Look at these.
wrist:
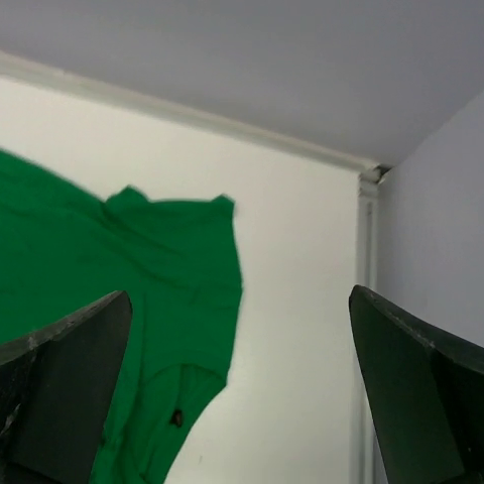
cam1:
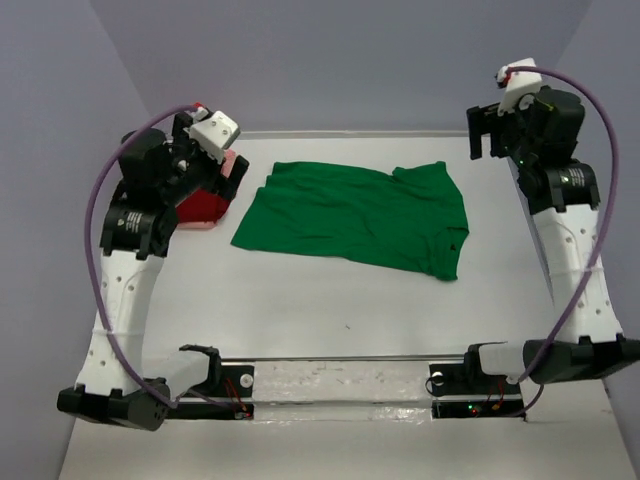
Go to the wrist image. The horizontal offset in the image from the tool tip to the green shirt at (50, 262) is 0.244 meters left.
